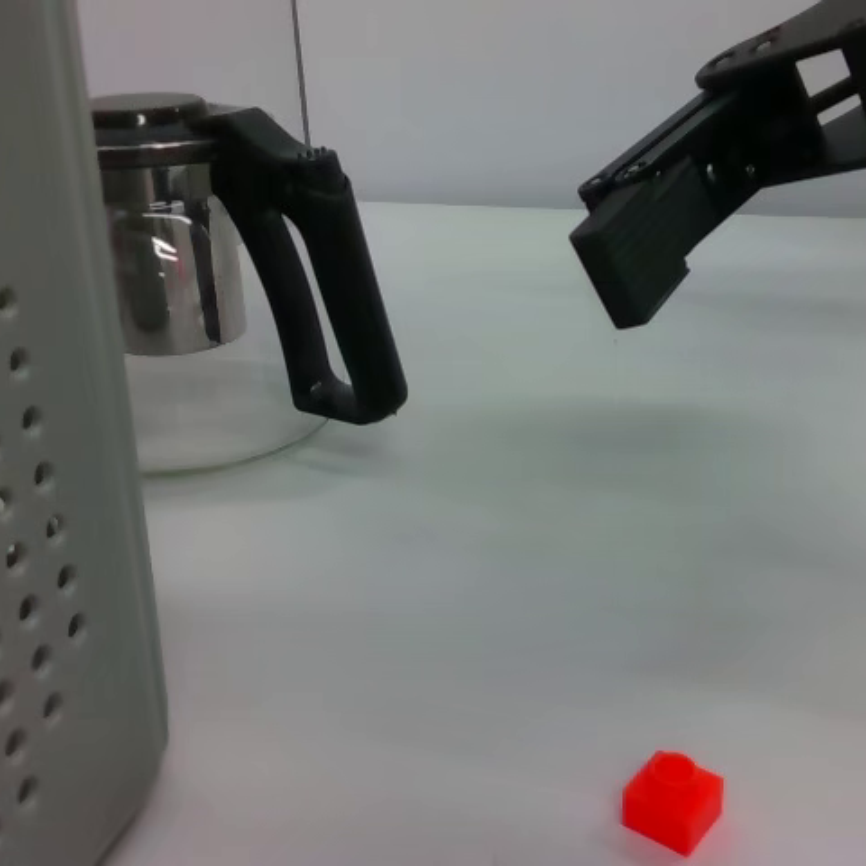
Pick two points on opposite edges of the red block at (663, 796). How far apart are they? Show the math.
True size ~ 1.9 cm
Edge pixels: (632, 777), (712, 826)
Apparent size = sqrt((712 - 632)**2 + (826 - 777)**2) = 94 px
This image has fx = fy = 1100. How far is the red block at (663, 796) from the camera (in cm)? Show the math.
Distance from the camera = focal length * true size / apparent size = 1100 * 1.9 / 94 = 22.2 cm
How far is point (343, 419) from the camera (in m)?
0.381
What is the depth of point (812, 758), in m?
0.250
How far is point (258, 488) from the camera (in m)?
0.383
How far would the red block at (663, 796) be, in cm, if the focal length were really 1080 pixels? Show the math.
Distance from the camera = focal length * true size / apparent size = 1080 * 1.9 / 94 = 21.8 cm
